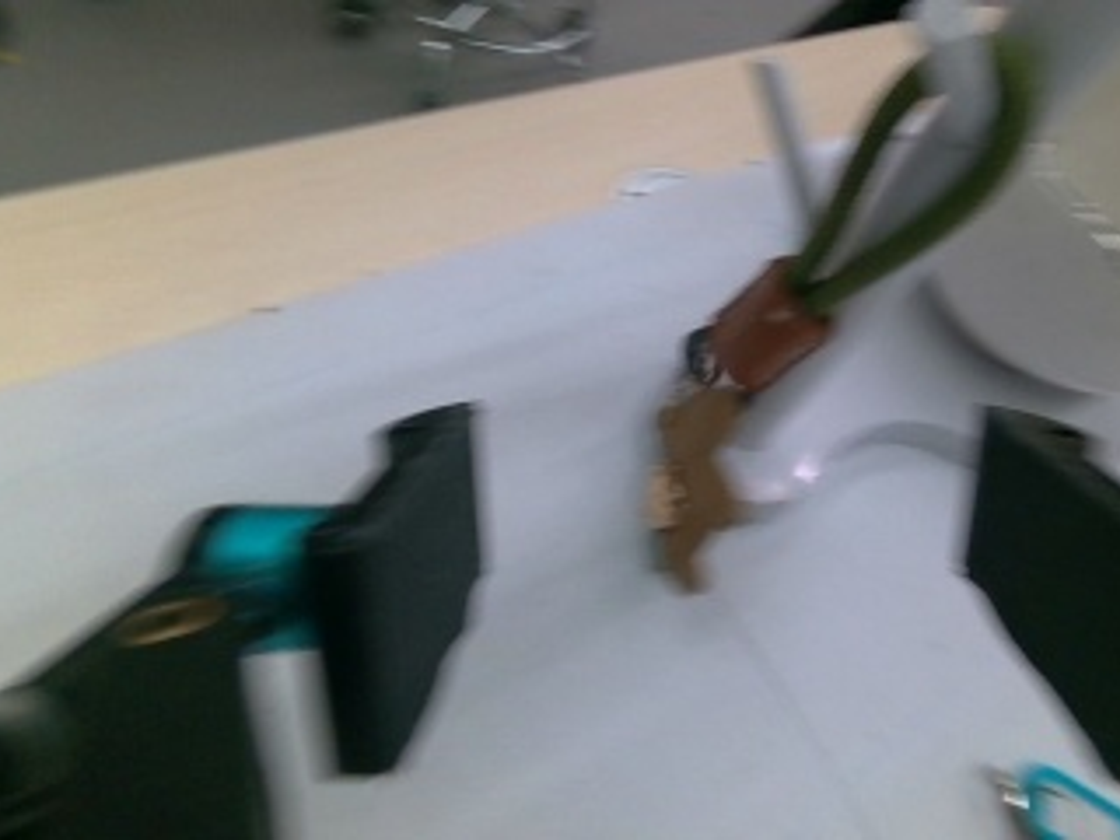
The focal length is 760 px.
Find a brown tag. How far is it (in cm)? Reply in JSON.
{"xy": [768, 330], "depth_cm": 17.8}
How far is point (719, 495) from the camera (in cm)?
20.9
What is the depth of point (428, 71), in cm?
118.7
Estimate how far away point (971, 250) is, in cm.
24.7
